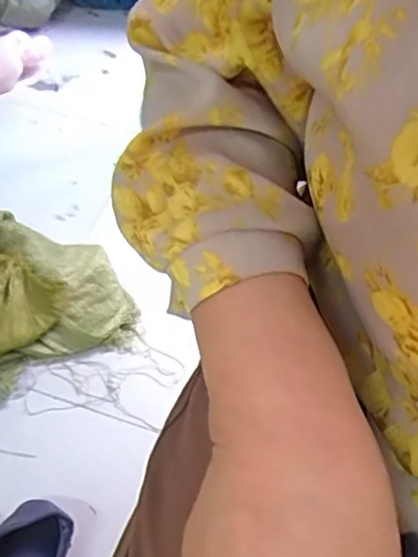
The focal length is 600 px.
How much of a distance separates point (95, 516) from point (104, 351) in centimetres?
25.0

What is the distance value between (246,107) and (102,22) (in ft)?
4.51

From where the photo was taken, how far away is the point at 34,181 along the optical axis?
1.33 m

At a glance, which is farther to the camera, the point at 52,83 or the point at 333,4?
the point at 52,83

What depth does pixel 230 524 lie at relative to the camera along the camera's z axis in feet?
0.70

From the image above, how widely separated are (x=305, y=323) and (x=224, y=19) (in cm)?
14.6

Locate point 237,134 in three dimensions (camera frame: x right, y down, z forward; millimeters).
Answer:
(13, -68, 289)

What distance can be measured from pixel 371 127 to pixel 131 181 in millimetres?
143

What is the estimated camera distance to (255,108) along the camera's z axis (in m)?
0.29

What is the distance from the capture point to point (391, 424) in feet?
0.90

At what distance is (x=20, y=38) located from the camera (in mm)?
1398

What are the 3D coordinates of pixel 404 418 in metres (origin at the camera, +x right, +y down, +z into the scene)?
(0.084, 0.061, 0.266)

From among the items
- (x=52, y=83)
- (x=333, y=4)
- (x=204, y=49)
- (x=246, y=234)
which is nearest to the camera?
(x=333, y=4)

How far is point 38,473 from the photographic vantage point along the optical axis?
2.650 feet

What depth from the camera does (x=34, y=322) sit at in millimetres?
889

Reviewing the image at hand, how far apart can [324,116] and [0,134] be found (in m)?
1.19

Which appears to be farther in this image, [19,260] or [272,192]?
[19,260]

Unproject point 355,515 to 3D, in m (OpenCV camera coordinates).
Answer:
(0.049, 0.080, 0.207)

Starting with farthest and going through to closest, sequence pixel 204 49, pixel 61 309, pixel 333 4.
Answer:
pixel 61 309 → pixel 204 49 → pixel 333 4

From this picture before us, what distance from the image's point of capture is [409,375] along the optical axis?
23.5cm

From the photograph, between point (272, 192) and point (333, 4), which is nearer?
point (333, 4)

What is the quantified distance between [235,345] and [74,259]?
2.584ft

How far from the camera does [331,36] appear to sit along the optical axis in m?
0.20
